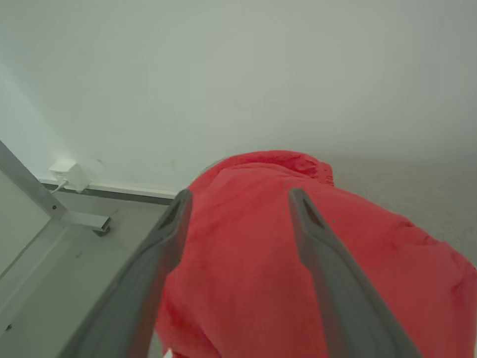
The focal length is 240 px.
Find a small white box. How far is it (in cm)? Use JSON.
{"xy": [66, 170], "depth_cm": 73.5}
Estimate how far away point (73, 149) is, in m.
0.676
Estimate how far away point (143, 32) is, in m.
0.420
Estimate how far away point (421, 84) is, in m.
0.371
